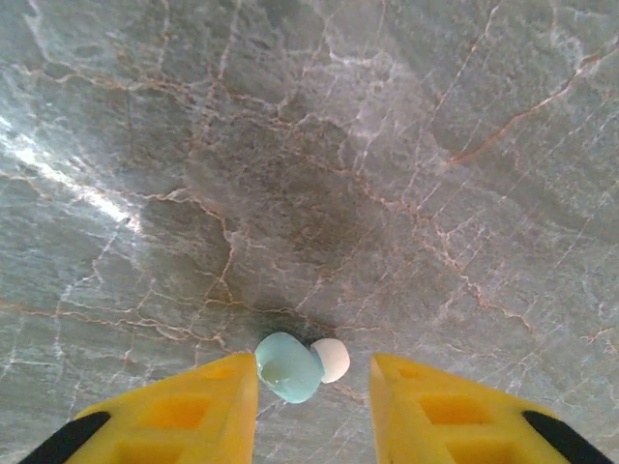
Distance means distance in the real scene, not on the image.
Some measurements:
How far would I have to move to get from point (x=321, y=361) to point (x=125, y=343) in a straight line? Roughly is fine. 2 in.
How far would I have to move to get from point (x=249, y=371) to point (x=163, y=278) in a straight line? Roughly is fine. 1 in.
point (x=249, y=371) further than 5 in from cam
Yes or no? No.
